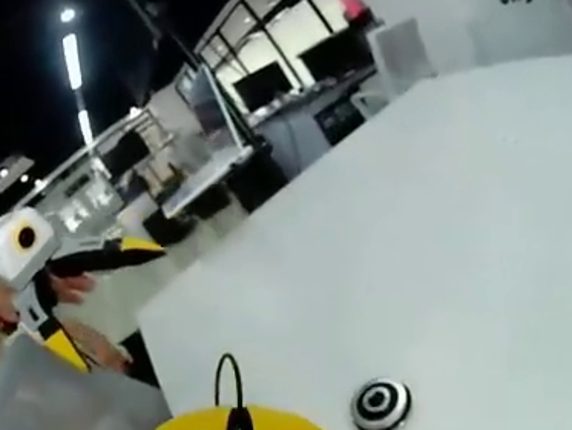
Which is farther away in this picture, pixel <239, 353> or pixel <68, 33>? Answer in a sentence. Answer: Pixel <68, 33> is further away.
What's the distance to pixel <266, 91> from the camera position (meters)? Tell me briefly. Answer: About 2.78 m from the camera.
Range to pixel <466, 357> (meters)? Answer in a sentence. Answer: Its depth is about 0.20 m.
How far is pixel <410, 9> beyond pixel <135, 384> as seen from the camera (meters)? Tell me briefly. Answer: by 1.43 m
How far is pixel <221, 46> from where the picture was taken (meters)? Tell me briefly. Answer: Somewhere near 4.29 m.
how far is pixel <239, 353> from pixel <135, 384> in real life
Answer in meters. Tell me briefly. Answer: 0.15 m
